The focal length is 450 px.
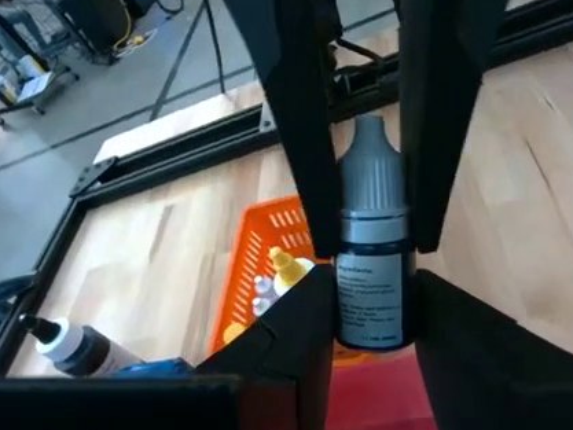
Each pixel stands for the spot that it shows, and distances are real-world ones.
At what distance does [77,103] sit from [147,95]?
2.834 feet

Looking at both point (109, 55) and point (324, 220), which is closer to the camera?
point (324, 220)

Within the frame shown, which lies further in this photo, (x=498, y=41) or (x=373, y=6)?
(x=373, y=6)

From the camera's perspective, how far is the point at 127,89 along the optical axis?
350.6cm

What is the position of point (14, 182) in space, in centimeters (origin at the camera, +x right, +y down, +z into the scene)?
(-184.8, -22.8, 322.1)

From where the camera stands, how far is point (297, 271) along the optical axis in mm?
251

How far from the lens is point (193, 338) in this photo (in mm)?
398

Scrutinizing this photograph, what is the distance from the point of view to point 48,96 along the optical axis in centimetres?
416.3

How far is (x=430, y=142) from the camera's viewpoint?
8.2cm

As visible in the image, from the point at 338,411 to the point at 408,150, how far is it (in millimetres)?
231

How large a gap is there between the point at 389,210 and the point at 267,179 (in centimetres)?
42.1

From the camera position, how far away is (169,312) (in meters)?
0.433

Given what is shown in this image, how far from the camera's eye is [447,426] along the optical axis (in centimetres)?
8.0

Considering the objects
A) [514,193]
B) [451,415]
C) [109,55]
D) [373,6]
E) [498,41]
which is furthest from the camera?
[109,55]

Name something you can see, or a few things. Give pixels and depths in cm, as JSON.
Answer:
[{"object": "small bottle", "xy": [371, 279], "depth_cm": 8.7}, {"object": "orange tray", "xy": [249, 291], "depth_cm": 35.4}]

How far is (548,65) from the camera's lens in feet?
1.379

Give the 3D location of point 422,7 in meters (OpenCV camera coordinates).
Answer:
(0.025, -0.039, 0.080)

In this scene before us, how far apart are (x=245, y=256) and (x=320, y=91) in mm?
294
